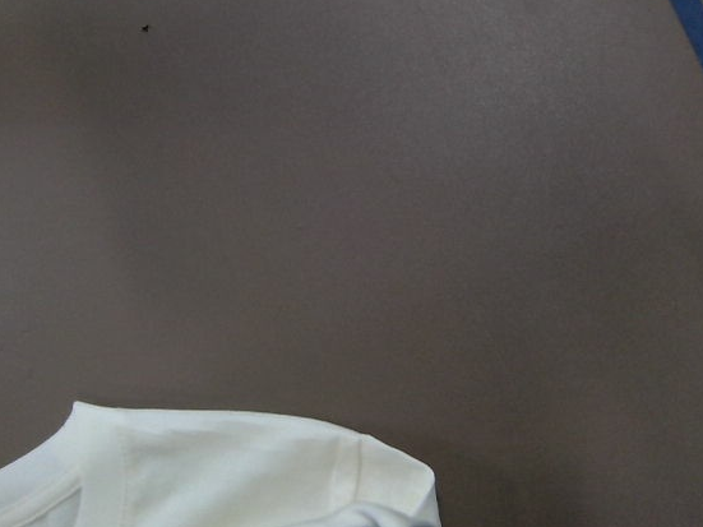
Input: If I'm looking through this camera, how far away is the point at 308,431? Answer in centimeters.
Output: 25 centimeters.
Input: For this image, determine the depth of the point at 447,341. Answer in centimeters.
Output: 24 centimeters.
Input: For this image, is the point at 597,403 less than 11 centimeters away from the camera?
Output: No.
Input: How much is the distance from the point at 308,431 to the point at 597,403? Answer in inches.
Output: 4 inches.
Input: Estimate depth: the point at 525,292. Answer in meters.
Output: 0.23 meters.
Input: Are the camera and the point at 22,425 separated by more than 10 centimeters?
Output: Yes.
